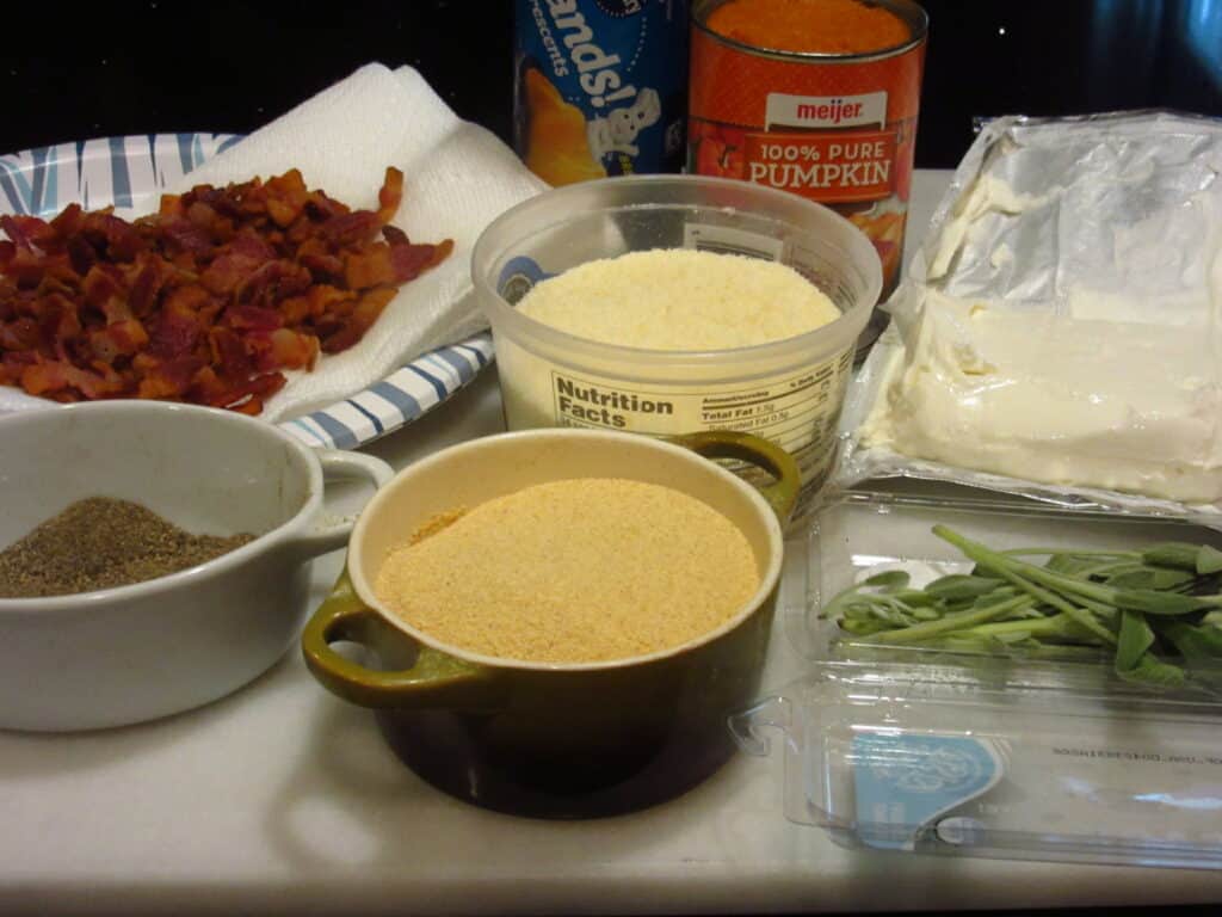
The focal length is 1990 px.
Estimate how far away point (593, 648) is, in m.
0.463
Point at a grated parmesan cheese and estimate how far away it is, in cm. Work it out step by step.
Pixel: (679, 300)
Endpoints: (523, 300), (838, 309)
Size in pixels = sqrt((838 - 523)^2 + (309 - 300)^2) = 315 px
Real size: about 9.2 cm
Depth = focal length * real size / size in pixels = 1990 * 9.2 / 315 = 58.1 cm
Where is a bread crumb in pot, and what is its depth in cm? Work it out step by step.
Pixel: (573, 573)
Endpoints: (375, 589), (753, 562)
Size in pixels = sqrt((753 - 375)^2 + (589 - 562)^2) = 379 px
Real size: about 9.3 cm
Depth = focal length * real size / size in pixels = 1990 * 9.3 / 379 = 48.8 cm
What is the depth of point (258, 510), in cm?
53.7
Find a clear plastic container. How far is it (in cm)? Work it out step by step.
Pixel: (677, 380)
Endpoints: (475, 285), (857, 337)
Size in pixels = sqrt((857 - 475)^2 + (337 - 285)^2) = 386 px
Real size: about 10.8 cm
Depth = focal length * real size / size in pixels = 1990 * 10.8 / 386 = 55.7 cm
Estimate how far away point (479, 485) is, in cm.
51.9
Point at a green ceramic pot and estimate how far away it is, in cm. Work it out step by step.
Pixel: (544, 701)
Endpoints: (343, 697), (778, 565)
Size in pixels = sqrt((778 - 343)^2 + (697 - 565)^2) = 455 px
Real size: about 10.8 cm
Depth = focal length * real size / size in pixels = 1990 * 10.8 / 455 = 47.2 cm
